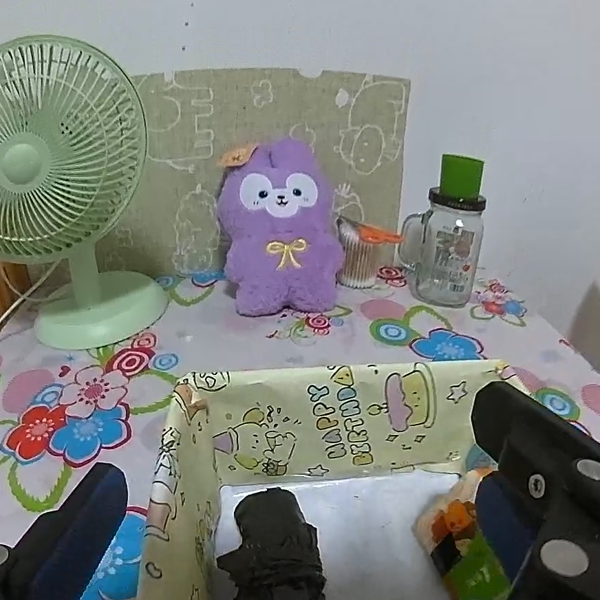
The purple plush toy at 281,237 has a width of 4.9 in.
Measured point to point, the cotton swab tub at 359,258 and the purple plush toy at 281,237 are 4.7 in apart.
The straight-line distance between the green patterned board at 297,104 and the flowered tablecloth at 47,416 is 18.3 in.
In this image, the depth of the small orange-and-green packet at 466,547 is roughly 7.5 in.
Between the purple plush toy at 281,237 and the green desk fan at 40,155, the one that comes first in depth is the green desk fan.
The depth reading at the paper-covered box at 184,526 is 6.5 in.
